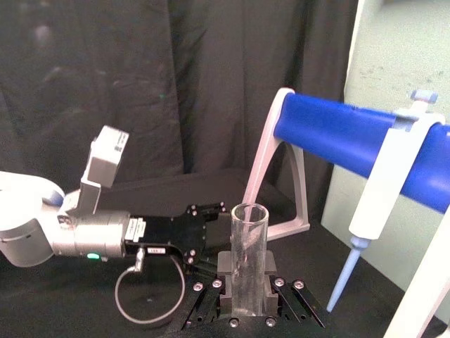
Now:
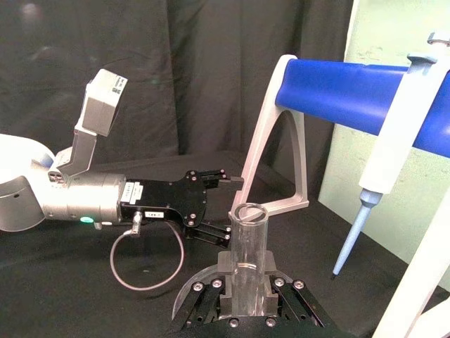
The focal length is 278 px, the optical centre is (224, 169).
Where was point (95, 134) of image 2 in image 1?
[99, 185]
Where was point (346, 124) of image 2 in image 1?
[339, 163]
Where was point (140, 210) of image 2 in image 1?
[143, 247]
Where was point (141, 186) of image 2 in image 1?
[144, 223]
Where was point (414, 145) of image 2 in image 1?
[402, 192]
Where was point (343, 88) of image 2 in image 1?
[336, 128]
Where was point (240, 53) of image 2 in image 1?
[242, 75]
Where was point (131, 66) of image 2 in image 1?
[138, 90]
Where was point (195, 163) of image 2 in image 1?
[200, 183]
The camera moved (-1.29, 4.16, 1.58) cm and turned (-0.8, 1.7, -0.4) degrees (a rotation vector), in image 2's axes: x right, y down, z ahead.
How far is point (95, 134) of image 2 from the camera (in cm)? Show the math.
In image 1: (99, 185)
Lens distortion: small
Corrected for the turn = (99, 185) rotated by (0.8, -1.7, 0.4) degrees = (89, 180)
Disparity in y = 180 − 134 = 46 px
Pixels from centre = 180 − 169 = 11 px
Depth = (focal length × move down − pixels from centre × move ahead) ÷ disparity = (278 × 4.16 − 11 × 1.58) ÷ 46 = (1156.48 − 17.38) ÷ 46 = 1139.1 ÷ 46 = 24.8 cm
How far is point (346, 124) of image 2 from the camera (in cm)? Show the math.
In image 1: (339, 163)
Lens distortion: small
Corrected for the turn = (339, 163) rotated by (0.8, -1.7, 0.4) degrees = (330, 160)
Disparity in y = 160 − 124 = 36 px
Pixels from centre = 160 − 169 = -9 px
Depth = (focal length × move down − pixels from centre × move ahead) ÷ disparity = (278 × 4.16 − (-9) × 1.58) ÷ 36 = (1156.48 − (-14.22)) ÷ 36 = 1170.7 ÷ 36 = 32.5 cm
